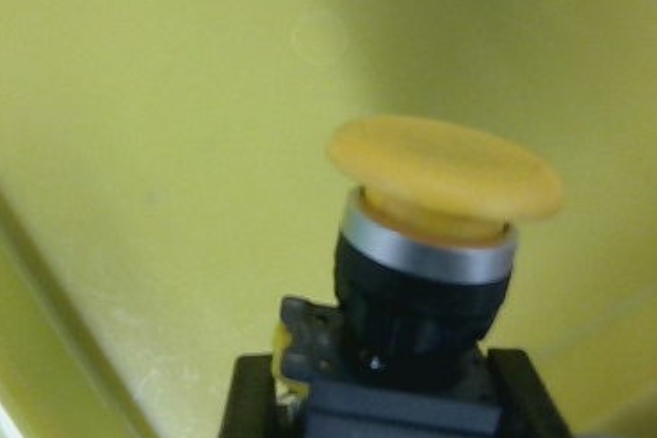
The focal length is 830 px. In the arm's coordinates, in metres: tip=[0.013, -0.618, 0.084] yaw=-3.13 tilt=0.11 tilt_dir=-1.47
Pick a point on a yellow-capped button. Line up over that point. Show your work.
Yellow-capped button: at (442, 187)
Where the gripper would land: (379, 401)
Offset right in the image ≈ 0.010 m
Offset up in the image ≈ 0.044 m
Image right, in the arm's axes = (cos(yaw), sin(yaw)) = (cos(-3.13), sin(-3.13)) = (-1.000, -0.012)
Image up, in the arm's axes = (-sin(yaw), cos(yaw)) = (0.012, -1.000)
Move = offset right × image right + offset up × image up = 0.010 × (-1.000, -0.012) + 0.044 × (0.012, -1.000) = (-0.009, -0.044) m
Goal = tip + move = (0.013, -0.618) + (-0.009, -0.044) = (0.004, -0.662) m
Length of the move = √((-0.009)² + (-0.044)²) = 0.045 m
Lined up already (within 0.02 m)? 0.045 ≥ 0.02, so no
